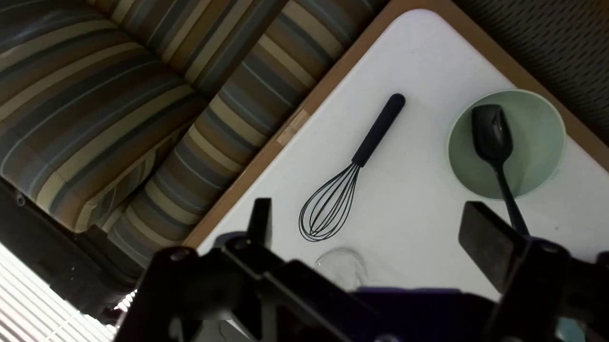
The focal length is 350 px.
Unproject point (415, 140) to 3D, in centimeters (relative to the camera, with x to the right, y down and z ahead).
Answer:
(17.3, -5.0, 54.9)

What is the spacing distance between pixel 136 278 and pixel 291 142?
61.0 cm

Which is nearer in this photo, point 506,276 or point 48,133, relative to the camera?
point 506,276

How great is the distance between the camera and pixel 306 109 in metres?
0.58

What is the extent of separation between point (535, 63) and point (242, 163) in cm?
52.7

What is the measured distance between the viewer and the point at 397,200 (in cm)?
57.2

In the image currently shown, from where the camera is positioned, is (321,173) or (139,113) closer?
(321,173)

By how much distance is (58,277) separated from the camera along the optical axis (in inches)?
35.05

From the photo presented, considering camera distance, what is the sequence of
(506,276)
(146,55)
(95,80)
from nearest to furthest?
(506,276) → (95,80) → (146,55)

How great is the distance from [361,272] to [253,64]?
1.331ft

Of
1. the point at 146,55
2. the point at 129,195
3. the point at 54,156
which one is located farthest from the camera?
the point at 146,55

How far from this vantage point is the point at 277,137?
600mm

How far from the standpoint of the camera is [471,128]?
504 mm

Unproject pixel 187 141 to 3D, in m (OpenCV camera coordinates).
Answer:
(-0.216, -0.057, 0.642)

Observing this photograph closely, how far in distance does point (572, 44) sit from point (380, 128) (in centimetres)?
33.7

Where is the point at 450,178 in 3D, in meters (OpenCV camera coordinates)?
(0.233, 0.009, 0.557)

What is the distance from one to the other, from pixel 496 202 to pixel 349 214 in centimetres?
23.4

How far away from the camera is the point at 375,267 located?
599mm

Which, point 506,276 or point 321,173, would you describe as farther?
point 321,173

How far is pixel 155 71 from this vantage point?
0.73 m

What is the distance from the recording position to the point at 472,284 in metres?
0.59

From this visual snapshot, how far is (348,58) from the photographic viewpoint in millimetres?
565

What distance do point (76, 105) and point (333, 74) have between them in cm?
43.7
